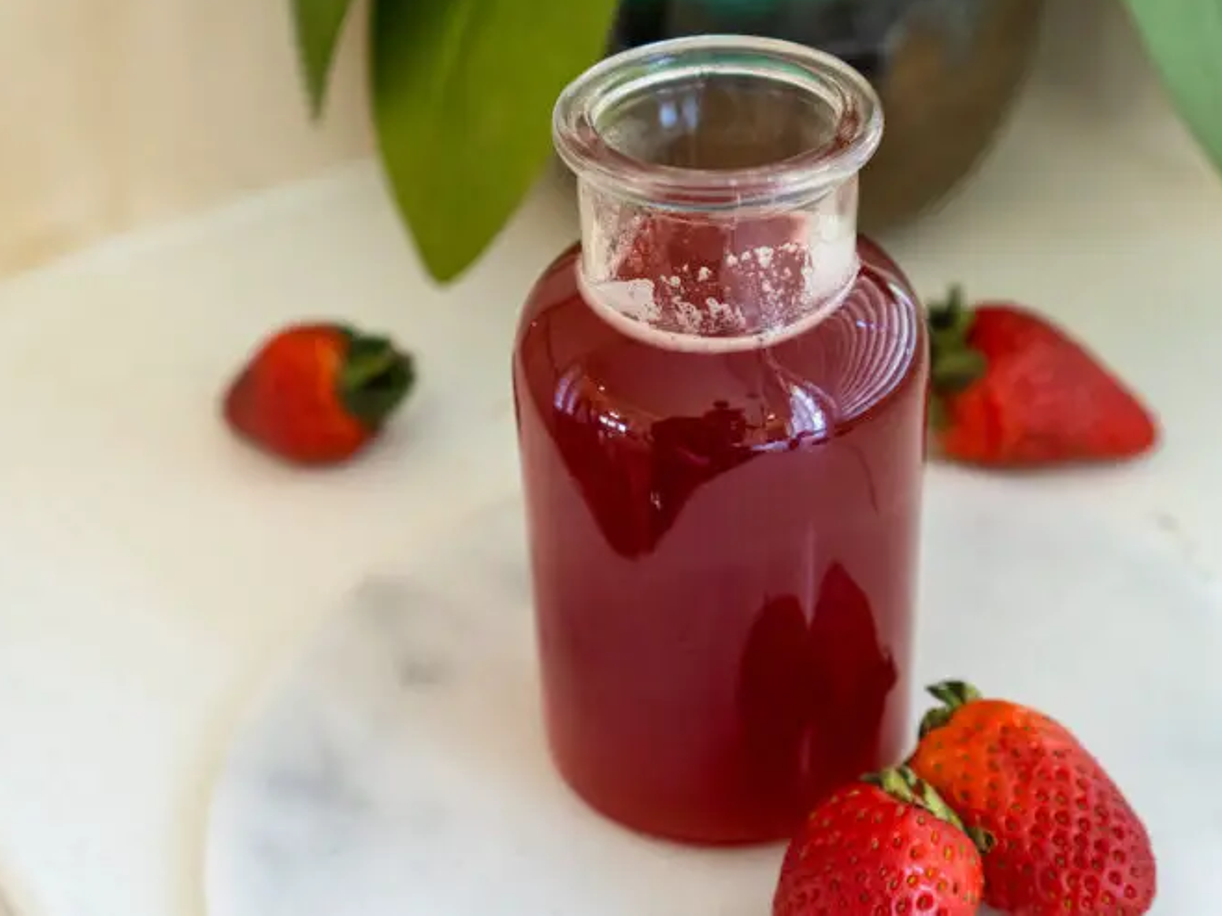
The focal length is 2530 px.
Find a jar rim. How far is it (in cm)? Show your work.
Position in the image: (716, 62)
Opposite edges: (557, 125), (883, 121)
Size in pixels = sqrt((883 - 557)**2 + (125 - 121)**2) = 326 px
Real size ~ 4.9 cm
Distance = focal length * real size / size in pixels = 2530 * 4.9 / 326 = 38.0 cm
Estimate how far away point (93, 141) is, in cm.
55.5
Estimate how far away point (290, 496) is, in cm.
49.2
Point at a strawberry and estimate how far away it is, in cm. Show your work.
Position in the image: (1035, 809)
Opposite edges: (931, 688), (1137, 915)
Size in pixels = sqrt((1137 - 931)**2 + (915 - 688)**2) = 307 px
Real size ~ 4.6 cm
Distance = focal length * real size / size in pixels = 2530 * 4.6 / 307 = 37.9 cm
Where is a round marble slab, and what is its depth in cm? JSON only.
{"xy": [1004, 610], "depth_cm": 45.6}
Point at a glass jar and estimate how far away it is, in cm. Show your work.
Position in the image: (720, 444)
Opposite edges: (720, 38), (720, 839)
Size in pixels = 839 - 38 = 801 px
Real size ~ 12.4 cm
Distance = focal length * real size / size in pixels = 2530 * 12.4 / 801 = 39.2 cm
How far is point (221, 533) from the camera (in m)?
0.482
